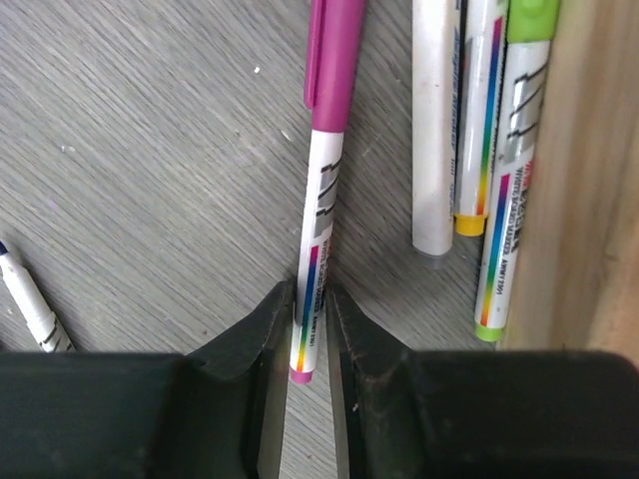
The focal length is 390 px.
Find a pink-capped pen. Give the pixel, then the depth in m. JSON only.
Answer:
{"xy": [319, 220], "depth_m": 0.128}

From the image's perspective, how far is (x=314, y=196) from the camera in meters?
0.125

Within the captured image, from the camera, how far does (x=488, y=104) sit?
110 mm

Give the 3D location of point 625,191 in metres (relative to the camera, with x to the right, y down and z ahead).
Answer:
(0.064, -0.011, 0.079)

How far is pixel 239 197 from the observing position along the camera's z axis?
0.452ft

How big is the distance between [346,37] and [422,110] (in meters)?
0.029

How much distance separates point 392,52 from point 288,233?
68 millimetres

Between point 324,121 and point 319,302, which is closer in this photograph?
point 324,121

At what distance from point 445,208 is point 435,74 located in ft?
0.130

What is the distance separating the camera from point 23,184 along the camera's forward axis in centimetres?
14.1

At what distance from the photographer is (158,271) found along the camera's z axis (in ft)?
0.499

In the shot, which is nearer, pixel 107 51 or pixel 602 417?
pixel 602 417

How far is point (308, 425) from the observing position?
7.08 inches

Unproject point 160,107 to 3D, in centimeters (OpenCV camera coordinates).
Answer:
(-5.0, -4.5, 12.7)

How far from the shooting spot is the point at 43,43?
12.2cm

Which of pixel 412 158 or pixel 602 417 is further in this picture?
pixel 412 158

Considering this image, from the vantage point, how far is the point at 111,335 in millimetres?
166

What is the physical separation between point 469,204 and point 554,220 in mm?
24
